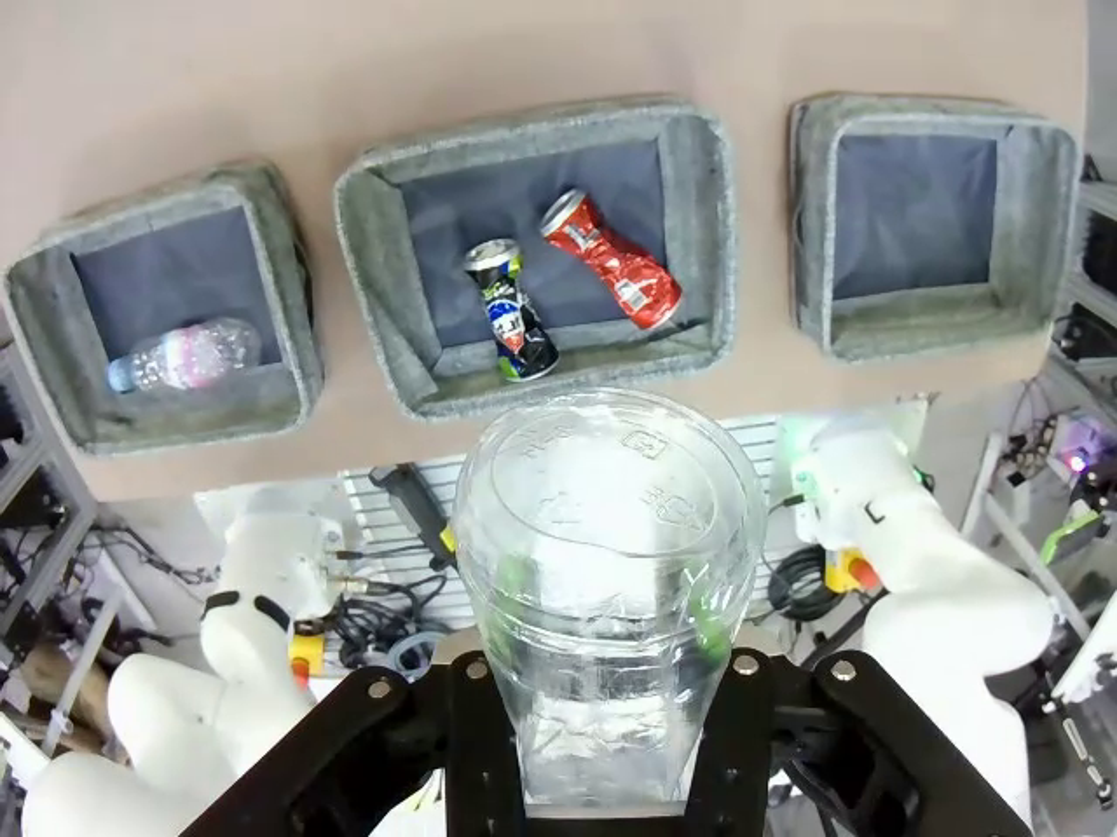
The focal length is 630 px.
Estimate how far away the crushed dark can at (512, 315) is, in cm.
52.1
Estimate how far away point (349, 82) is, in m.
0.43
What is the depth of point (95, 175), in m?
0.43
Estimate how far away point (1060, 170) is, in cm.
42.8
